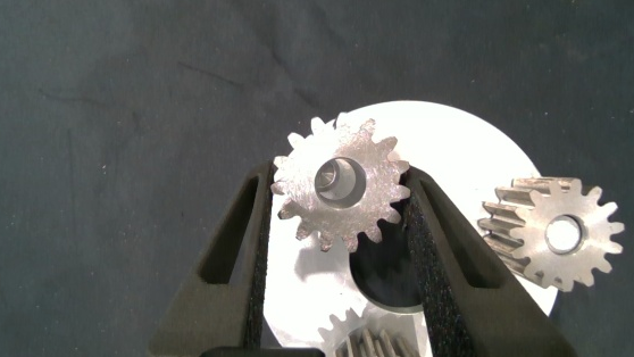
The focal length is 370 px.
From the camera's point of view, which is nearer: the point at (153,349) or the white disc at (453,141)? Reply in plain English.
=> The point at (153,349) sits closer.
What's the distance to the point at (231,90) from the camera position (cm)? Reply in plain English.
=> I'd say 17.2cm.
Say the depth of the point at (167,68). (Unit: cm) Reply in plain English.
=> Estimated at 17.1cm.
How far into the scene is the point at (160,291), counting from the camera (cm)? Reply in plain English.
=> About 17.1cm.
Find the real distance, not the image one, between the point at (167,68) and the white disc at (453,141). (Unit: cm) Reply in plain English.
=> About 13.6cm.
